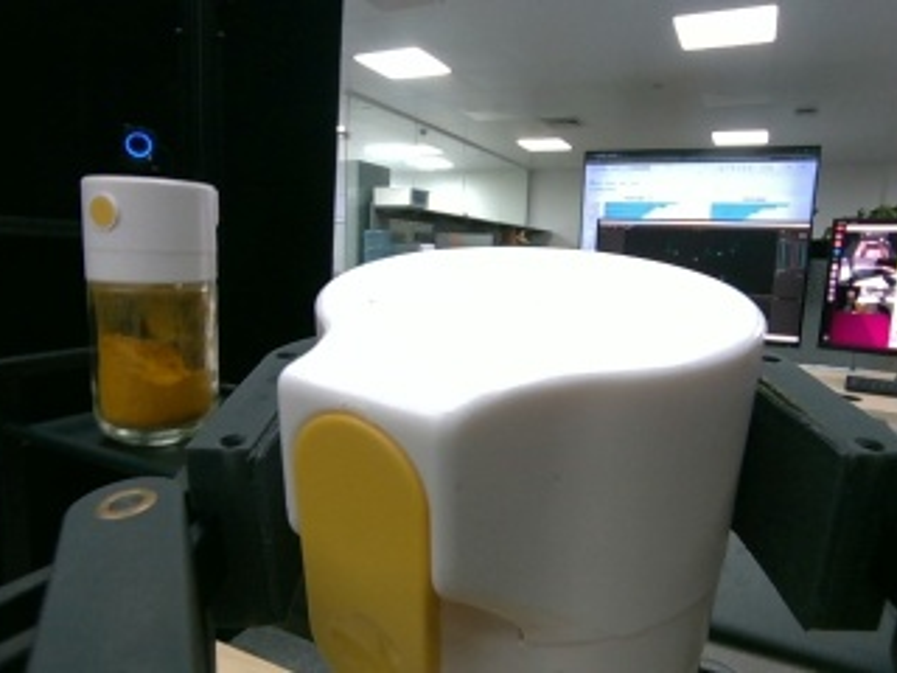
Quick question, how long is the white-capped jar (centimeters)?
Around 11.6 centimetres long.

